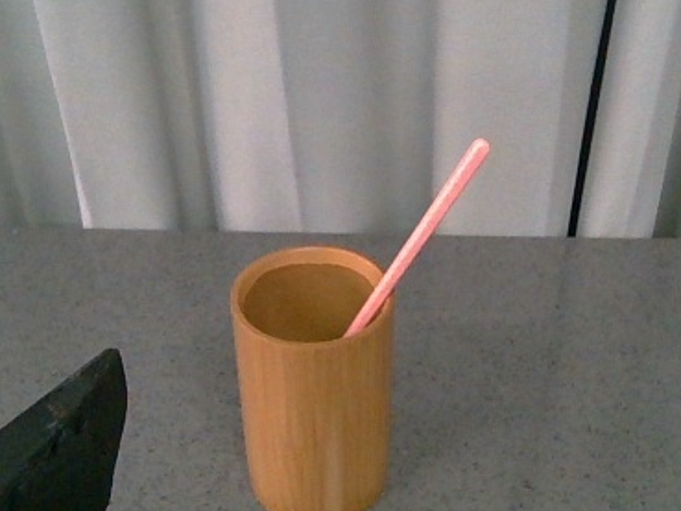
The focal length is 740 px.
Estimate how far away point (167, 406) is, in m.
0.471
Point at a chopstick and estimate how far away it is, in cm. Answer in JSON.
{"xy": [419, 235], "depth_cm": 33.5}
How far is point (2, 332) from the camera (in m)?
0.538
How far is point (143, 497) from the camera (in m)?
0.409
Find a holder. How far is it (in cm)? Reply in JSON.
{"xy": [312, 388], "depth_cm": 33.6}
